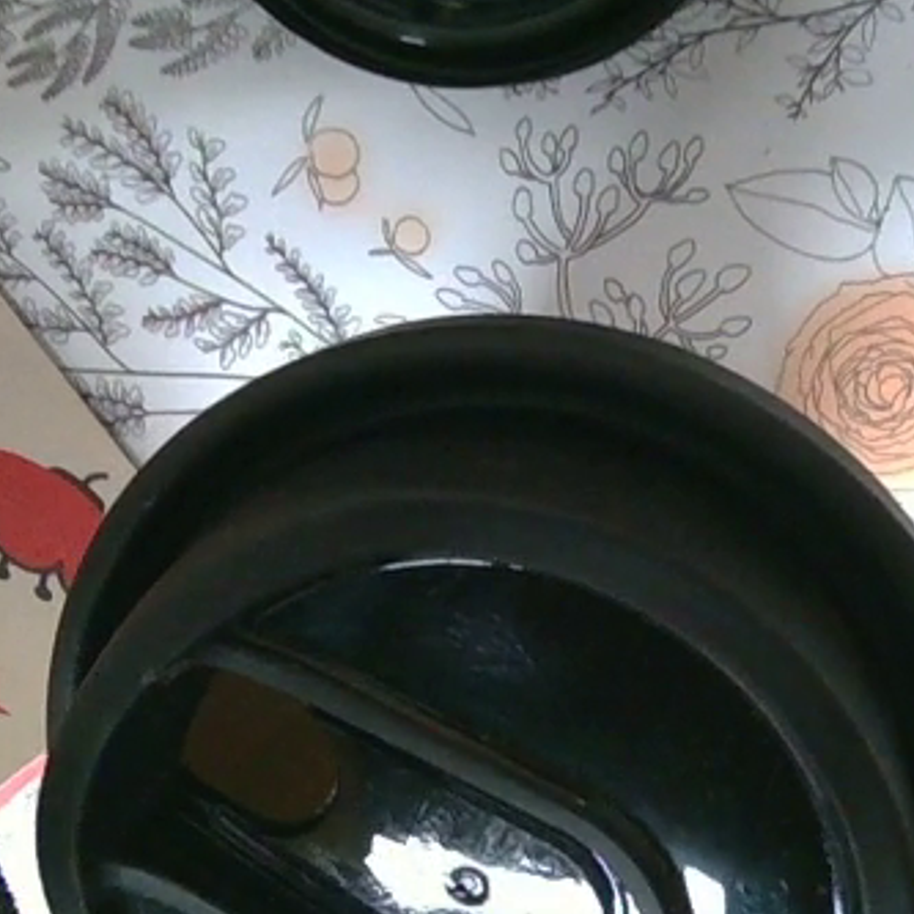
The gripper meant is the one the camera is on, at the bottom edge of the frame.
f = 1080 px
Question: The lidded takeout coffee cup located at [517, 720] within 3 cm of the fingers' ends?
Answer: yes

